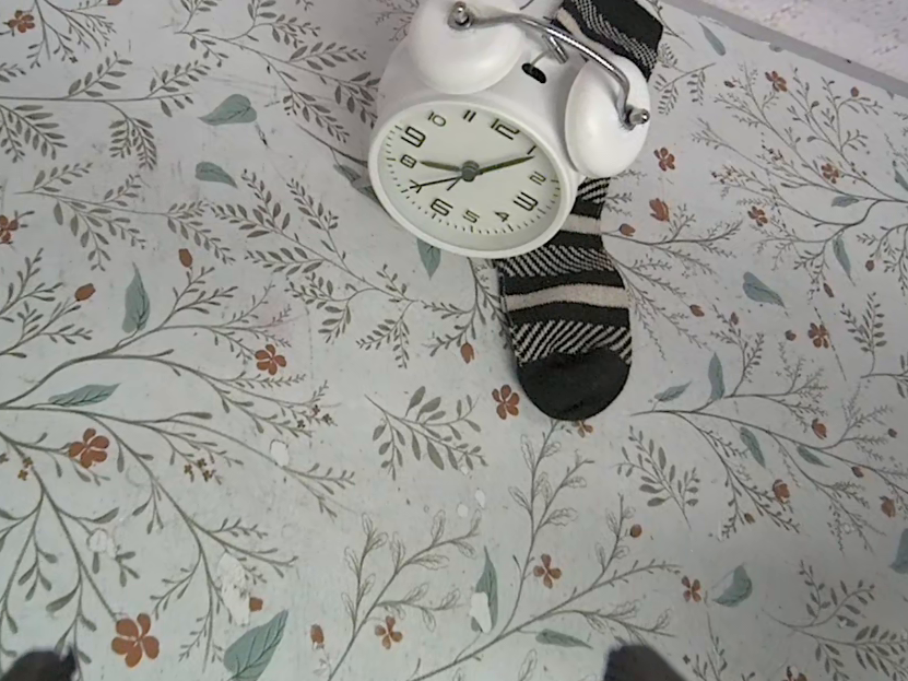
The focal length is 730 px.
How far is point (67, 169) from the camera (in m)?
0.361
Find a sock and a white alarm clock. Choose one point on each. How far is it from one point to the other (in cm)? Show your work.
Sock: pixel (564, 289), depth ≈ 41.1 cm
White alarm clock: pixel (513, 110), depth ≈ 30.8 cm
Difference across the image ≈ 8.8 cm
Depth difference = 41.1 - 30.8 = 10.3 cm
Total distance = √(difference across the image² + depth difference²) = √(8.8² + 10.3²) = 13.5 cm
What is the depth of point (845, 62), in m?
0.574
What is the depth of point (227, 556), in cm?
31.7
